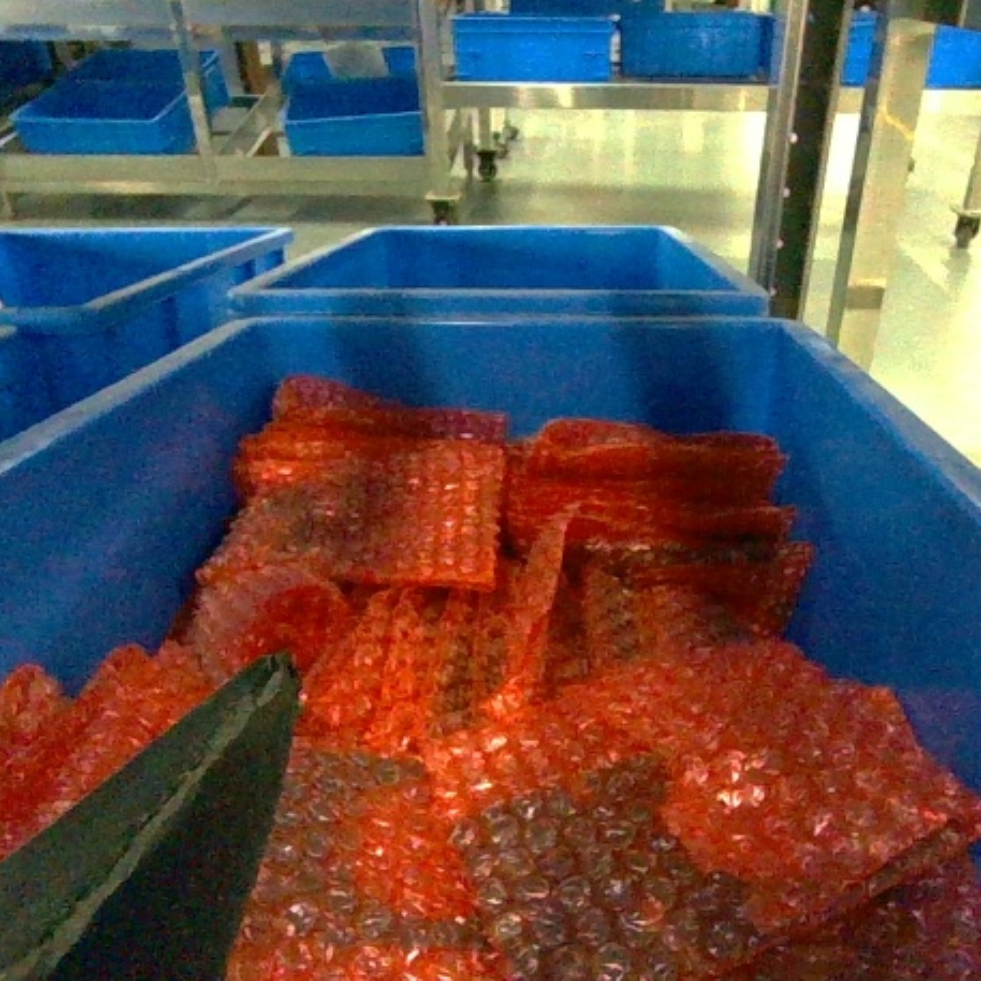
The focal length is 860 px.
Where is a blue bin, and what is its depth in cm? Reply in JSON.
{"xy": [404, 271], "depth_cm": 95.5}
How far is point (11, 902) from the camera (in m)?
0.062
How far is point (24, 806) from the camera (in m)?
0.222
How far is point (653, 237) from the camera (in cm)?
95.1
